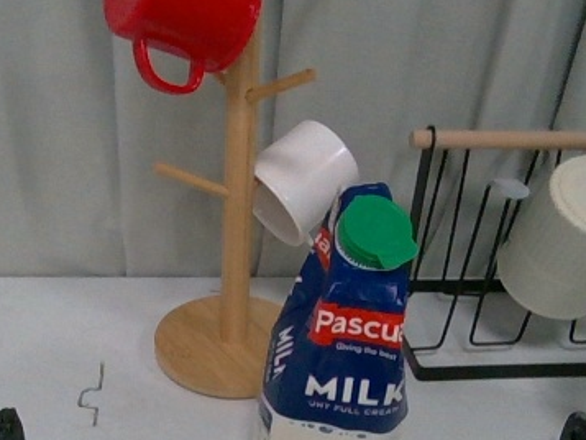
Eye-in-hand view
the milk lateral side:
right
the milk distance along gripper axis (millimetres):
150
